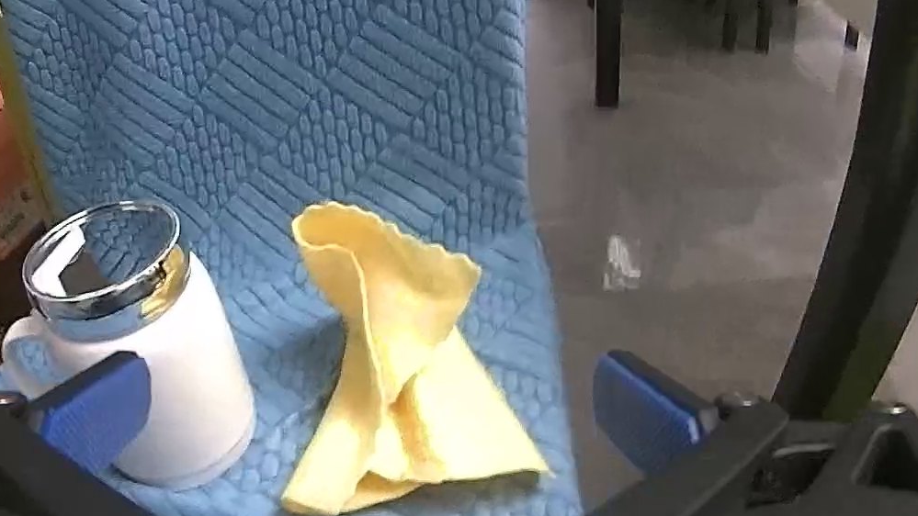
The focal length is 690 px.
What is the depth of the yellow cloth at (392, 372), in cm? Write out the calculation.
True size ≈ 12.6 cm
Opposite edges: (360, 208), (415, 487)
Apparent size = √((415 − 360)² + (487 − 208)²) = 284 px
Depth = focal length × true size ÷ apparent size = 690 × 12.6 ÷ 284 = 30.6 cm
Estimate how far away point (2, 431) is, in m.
0.073
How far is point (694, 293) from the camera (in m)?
0.936
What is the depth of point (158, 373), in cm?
26.7
